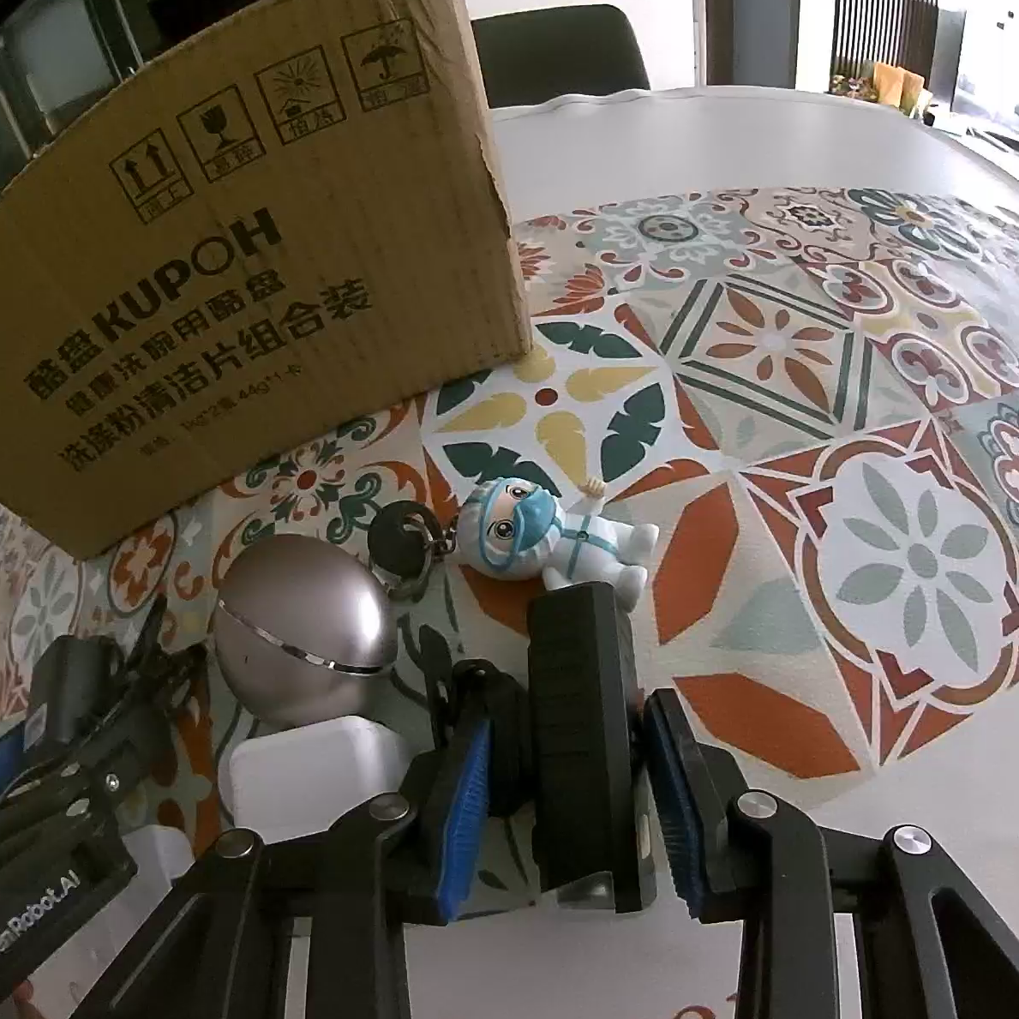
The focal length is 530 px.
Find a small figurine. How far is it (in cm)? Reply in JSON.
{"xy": [516, 532], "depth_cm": 12.6}
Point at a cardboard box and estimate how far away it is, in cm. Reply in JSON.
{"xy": [263, 246], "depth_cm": 10.5}
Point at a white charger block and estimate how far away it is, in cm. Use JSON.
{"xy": [296, 780], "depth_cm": 10.0}
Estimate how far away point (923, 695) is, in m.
0.12
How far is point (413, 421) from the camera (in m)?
0.18
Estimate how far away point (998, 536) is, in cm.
13.6
